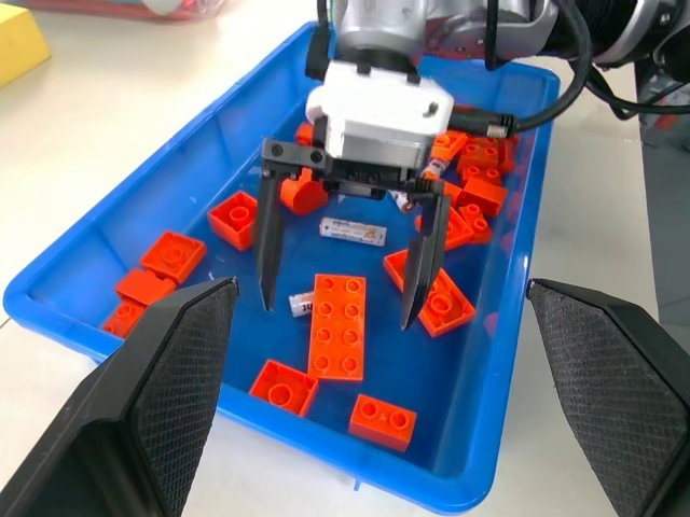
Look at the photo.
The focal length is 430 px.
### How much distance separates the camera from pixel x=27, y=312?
0.196 metres

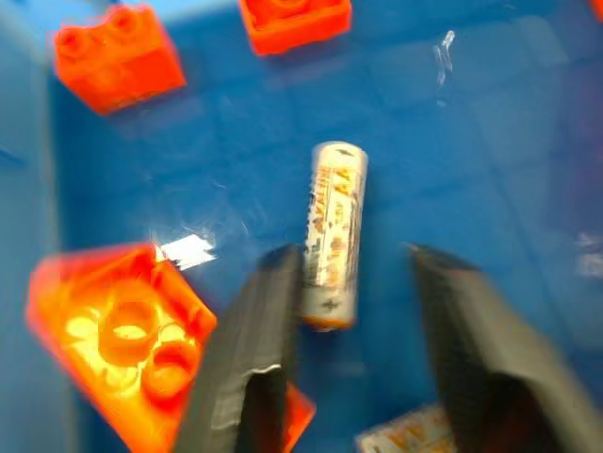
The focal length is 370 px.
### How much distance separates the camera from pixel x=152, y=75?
0.120 metres

